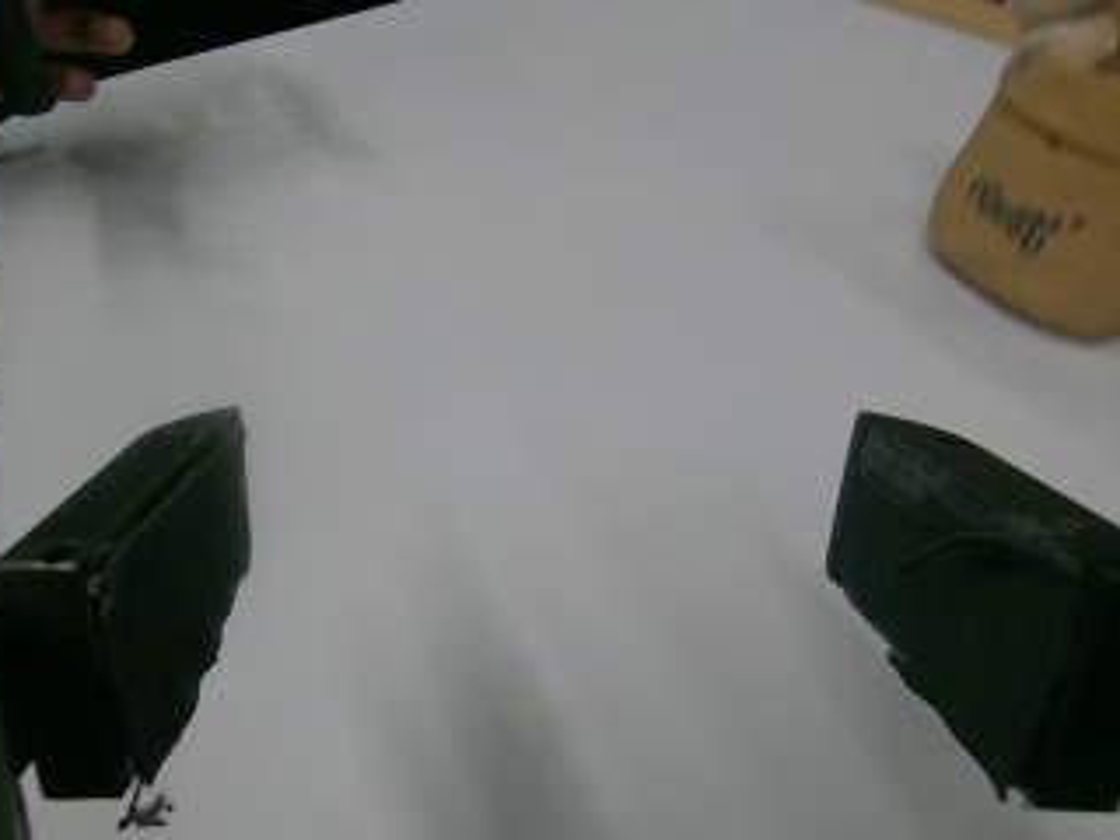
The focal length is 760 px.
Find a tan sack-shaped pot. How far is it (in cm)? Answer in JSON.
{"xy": [1069, 201], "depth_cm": 21.9}
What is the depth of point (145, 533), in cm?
6.9
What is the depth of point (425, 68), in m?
0.462
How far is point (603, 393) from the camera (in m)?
0.250
